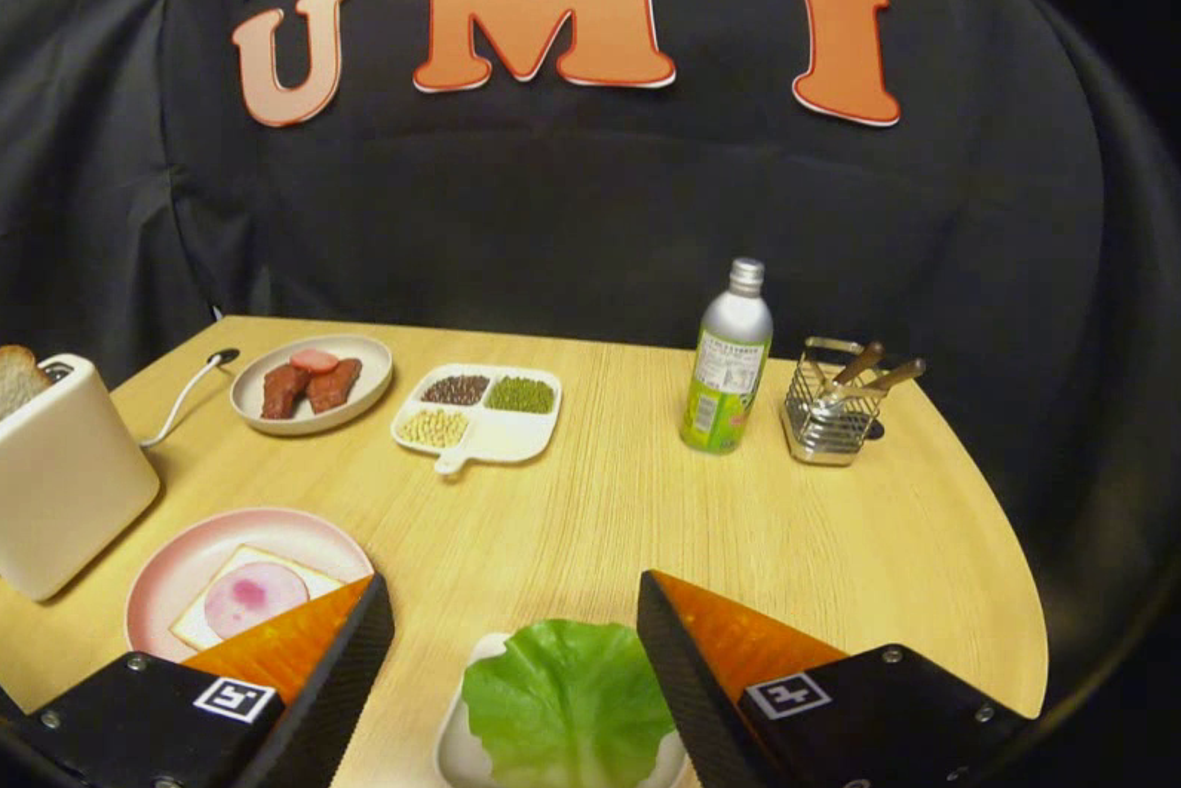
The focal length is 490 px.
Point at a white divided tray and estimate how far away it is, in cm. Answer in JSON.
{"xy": [506, 432], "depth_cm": 47.0}
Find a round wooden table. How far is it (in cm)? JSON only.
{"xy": [714, 529], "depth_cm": 35.5}
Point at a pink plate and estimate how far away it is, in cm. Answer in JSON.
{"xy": [209, 558], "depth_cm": 31.0}
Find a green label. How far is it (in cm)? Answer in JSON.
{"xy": [729, 377], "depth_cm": 38.9}
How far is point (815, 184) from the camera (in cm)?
50.6
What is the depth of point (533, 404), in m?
0.507
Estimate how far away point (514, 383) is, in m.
0.549
